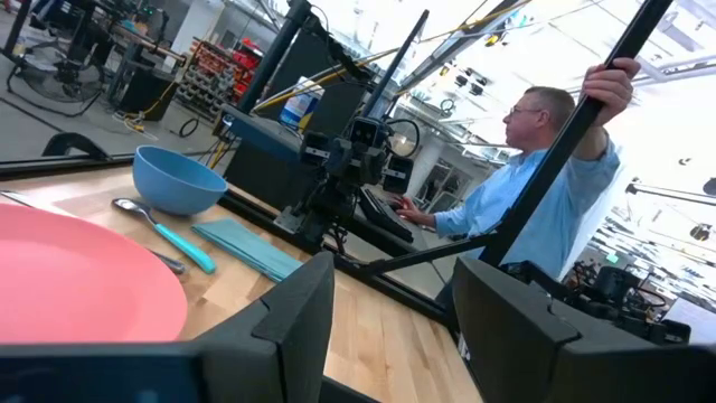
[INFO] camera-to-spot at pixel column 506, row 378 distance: 0.08 m
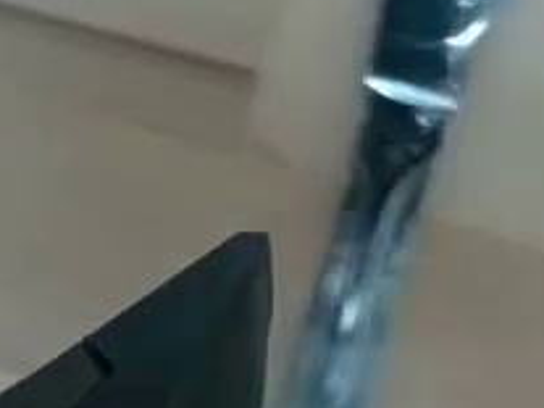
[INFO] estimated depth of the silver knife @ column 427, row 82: 0.12 m
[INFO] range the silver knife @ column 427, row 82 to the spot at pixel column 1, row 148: 0.06 m
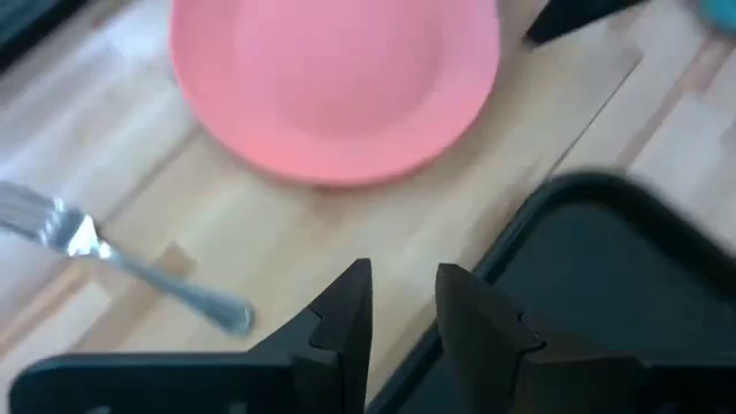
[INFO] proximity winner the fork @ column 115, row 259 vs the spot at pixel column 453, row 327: the spot at pixel column 453, row 327
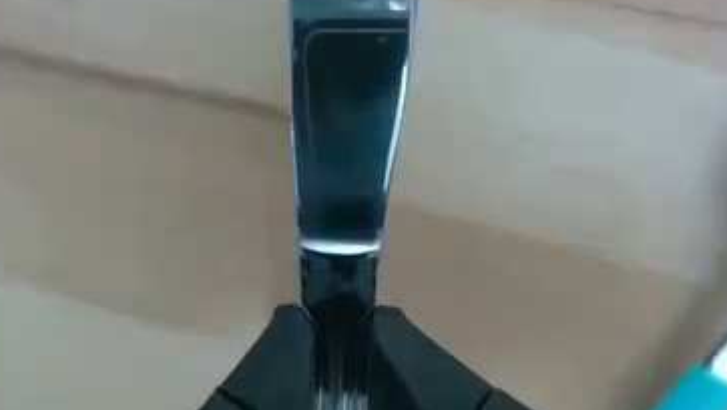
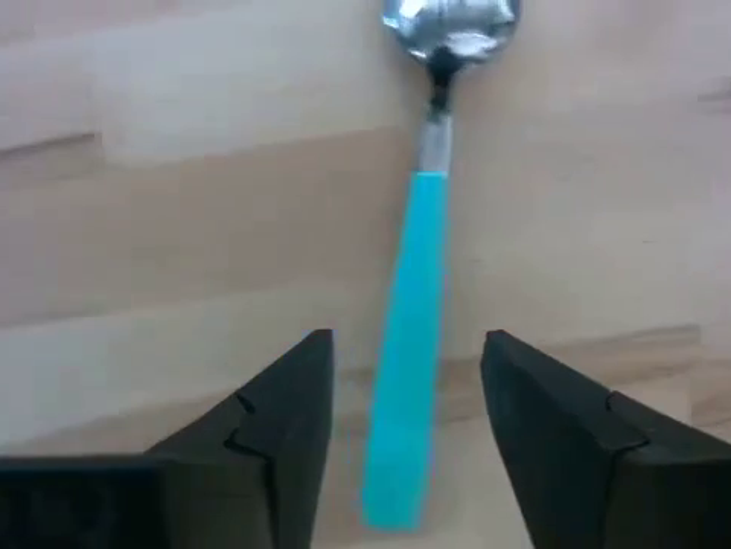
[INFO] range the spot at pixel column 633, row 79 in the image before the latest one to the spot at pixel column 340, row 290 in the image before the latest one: 0.09 m
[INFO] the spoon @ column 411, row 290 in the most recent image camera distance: 0.15 m
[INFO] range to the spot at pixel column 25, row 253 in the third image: 0.26 m
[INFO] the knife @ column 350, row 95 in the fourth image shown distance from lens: 0.10 m
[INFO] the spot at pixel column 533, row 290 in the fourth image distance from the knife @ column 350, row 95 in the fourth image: 0.08 m
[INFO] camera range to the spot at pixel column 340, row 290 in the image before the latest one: 0.10 m
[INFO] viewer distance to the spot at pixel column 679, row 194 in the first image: 3.12 m
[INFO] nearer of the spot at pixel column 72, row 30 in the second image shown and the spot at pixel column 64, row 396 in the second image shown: the spot at pixel column 64, row 396 in the second image shown
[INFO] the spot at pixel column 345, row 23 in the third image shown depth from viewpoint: 0.31 m
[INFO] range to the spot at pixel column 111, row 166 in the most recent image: 0.16 m
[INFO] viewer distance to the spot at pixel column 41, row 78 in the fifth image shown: 0.16 m
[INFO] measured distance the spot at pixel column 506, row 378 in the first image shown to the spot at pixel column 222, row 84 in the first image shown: 4.05 m
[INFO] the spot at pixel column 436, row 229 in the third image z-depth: 0.28 m
